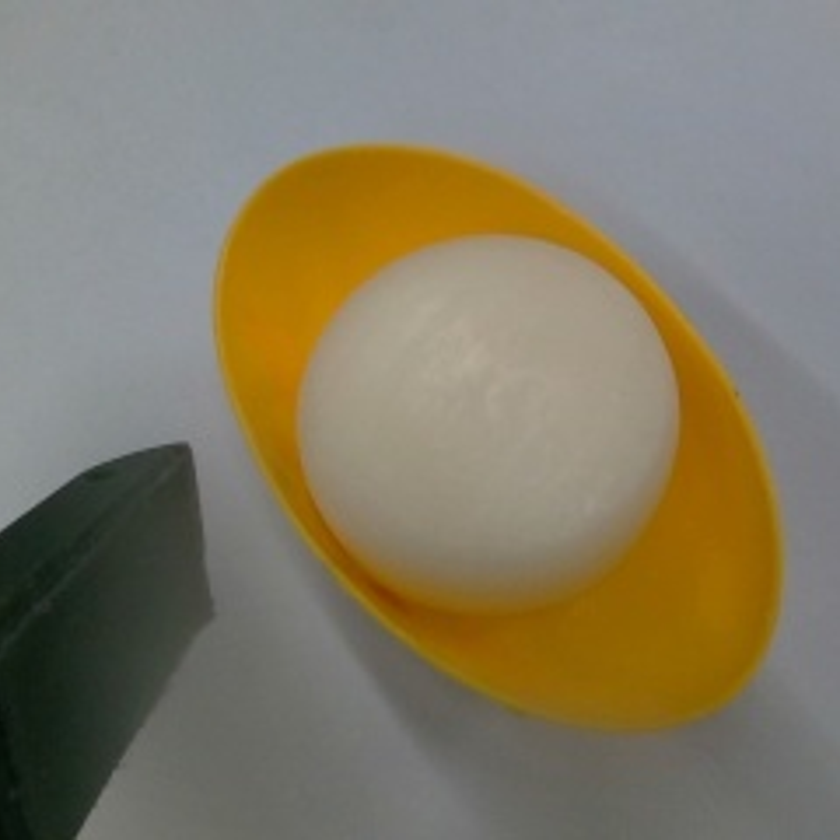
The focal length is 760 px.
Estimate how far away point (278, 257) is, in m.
0.152
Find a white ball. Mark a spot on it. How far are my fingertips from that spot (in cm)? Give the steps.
Where the fingertips would meet: at (562, 463), depth ~ 11.2 cm
White ball: at (491, 393), depth ~ 12.3 cm
Ahead = object depth - fingertip depth = 12.3 - 11.2 = 1.1 cm
Right of the fingertips ~ -1.1 cm
Down from the fingertips ~ -1.1 cm
Total distance = sqrt(ahead**2 + right**2 + down**2) = sqrt(1.1**2 + (-1.1)**2 + (-1.1)**2) = 1.9 cm
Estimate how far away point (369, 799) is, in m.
0.160
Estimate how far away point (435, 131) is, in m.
0.224
